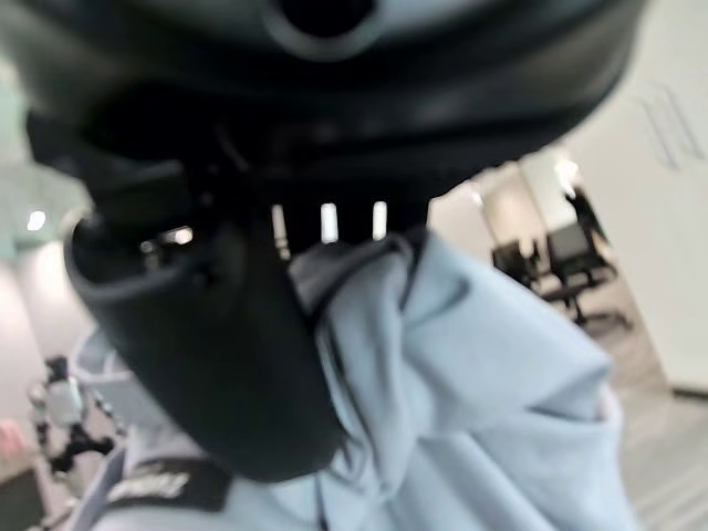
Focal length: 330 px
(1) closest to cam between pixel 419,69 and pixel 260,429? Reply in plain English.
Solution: Pixel 419,69 is the nearer one.
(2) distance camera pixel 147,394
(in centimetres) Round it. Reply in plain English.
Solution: The depth is 7 cm.
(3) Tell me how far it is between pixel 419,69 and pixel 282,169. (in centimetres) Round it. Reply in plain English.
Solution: approx 3 cm
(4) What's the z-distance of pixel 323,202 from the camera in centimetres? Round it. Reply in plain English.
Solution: I'd estimate 7 cm.
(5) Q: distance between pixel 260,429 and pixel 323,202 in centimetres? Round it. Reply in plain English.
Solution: About 6 cm, straight-line.
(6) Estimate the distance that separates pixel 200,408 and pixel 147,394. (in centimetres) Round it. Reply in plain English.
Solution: 1 cm
